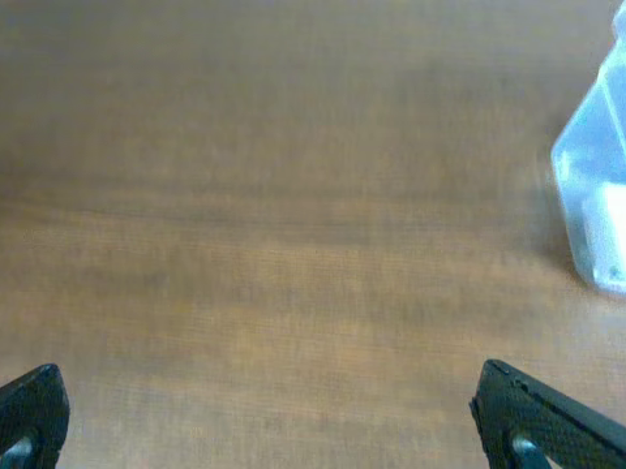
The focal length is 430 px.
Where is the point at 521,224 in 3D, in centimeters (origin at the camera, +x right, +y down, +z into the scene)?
(13.1, -0.6, 28.2)

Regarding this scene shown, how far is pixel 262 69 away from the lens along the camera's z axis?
358 millimetres

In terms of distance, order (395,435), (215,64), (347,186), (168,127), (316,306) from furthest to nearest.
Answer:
(215,64)
(168,127)
(347,186)
(316,306)
(395,435)

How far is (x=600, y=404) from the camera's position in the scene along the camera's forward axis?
0.746 feet

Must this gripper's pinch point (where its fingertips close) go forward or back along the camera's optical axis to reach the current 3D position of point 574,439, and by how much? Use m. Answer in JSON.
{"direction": "back", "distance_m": 0.025}

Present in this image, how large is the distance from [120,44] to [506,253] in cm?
36.8

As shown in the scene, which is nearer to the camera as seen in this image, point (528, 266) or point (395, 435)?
point (395, 435)

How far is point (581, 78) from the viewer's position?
0.352 meters

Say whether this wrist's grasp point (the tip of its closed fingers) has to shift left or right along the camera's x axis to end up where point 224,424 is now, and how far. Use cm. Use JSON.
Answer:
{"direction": "left", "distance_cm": 3.7}

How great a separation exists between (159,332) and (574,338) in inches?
9.17

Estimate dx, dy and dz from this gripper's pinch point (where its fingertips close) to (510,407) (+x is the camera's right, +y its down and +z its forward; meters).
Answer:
(0.048, 0.000, -0.009)

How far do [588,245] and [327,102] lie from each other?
20.1 cm

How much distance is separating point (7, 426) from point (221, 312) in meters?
0.179

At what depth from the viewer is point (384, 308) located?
25.2 cm

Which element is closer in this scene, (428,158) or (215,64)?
(428,158)

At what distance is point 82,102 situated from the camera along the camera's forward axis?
339mm

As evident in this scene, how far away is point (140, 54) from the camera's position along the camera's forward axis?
1.217 feet

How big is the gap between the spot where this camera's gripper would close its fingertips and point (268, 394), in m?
0.142

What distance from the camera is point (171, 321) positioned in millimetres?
245

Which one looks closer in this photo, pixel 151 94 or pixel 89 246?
pixel 89 246

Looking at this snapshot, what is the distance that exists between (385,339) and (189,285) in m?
0.121

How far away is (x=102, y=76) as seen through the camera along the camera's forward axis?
0.355 metres

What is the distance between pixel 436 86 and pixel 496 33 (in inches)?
3.58

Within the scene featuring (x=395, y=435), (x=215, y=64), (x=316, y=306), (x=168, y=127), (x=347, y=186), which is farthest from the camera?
(x=215, y=64)

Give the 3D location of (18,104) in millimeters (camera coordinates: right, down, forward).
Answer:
(-251, -111, 338)

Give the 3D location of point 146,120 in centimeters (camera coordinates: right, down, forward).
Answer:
(-13.3, -9.1, 32.7)

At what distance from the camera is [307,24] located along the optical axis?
39.1 cm
